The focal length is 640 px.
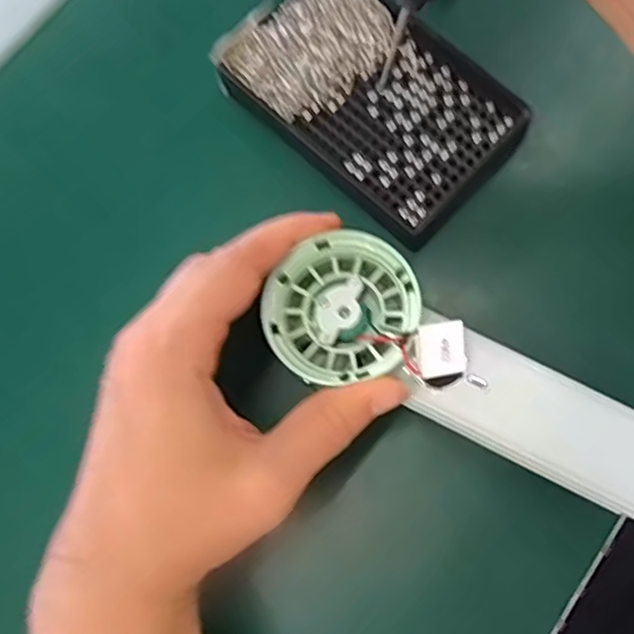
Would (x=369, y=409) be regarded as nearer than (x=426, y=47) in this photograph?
Yes

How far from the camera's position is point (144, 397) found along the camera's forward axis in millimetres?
224

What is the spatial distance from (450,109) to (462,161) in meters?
0.028

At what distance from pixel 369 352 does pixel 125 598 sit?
12.1 centimetres

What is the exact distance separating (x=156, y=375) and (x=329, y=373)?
68 millimetres

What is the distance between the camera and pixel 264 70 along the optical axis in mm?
327

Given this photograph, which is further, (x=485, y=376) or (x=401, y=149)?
(x=401, y=149)

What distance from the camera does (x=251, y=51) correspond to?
0.330 meters

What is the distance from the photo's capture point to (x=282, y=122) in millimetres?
323

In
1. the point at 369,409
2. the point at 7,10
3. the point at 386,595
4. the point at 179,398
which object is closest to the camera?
the point at 179,398

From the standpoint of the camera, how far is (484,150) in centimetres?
31.1

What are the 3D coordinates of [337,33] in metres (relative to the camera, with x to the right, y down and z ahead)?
(0.011, -0.145, 0.327)

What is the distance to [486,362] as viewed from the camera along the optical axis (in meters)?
0.260

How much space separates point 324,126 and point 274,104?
0.089 ft

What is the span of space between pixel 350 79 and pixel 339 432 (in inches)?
7.25

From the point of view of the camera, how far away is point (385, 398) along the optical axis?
0.818 feet

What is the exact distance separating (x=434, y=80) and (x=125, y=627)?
0.271m

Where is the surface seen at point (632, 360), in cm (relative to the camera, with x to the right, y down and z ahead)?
(18.0, 2.4, 34.9)

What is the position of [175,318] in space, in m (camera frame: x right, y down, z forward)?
(-0.048, 0.000, 0.230)

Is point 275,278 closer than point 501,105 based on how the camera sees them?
Yes

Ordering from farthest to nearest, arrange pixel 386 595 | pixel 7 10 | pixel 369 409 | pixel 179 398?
pixel 7 10 > pixel 386 595 > pixel 369 409 > pixel 179 398

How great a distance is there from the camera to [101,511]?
0.228m

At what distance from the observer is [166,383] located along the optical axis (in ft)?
0.725
